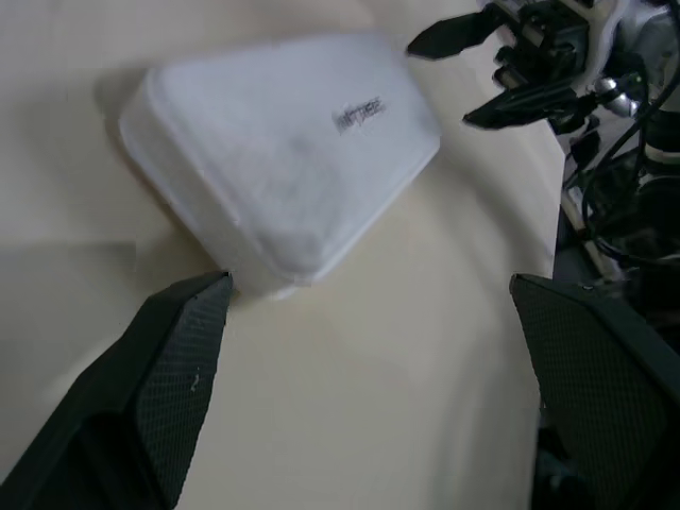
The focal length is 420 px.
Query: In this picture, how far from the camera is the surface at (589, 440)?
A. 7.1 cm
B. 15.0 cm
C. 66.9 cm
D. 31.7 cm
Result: A
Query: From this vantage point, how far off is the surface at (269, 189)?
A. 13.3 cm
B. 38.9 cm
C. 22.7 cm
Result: A
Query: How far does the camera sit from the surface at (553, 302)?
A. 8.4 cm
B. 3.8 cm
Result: A
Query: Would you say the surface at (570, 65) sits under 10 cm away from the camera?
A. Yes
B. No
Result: B
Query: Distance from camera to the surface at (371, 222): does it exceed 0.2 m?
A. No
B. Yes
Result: A
